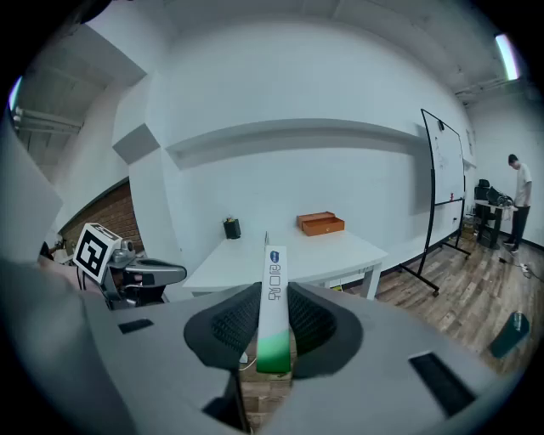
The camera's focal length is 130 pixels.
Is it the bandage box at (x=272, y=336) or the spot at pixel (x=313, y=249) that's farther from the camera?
The spot at pixel (x=313, y=249)
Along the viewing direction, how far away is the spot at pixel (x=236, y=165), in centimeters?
About 92.2 centimeters
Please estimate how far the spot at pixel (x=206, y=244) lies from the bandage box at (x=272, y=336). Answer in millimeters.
About 1126 millimeters
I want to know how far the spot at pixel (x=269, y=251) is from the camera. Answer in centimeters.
About 12.4 centimeters
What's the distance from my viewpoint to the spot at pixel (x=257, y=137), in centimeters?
About 88.7 centimeters
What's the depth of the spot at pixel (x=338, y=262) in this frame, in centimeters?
About 45.1 centimeters
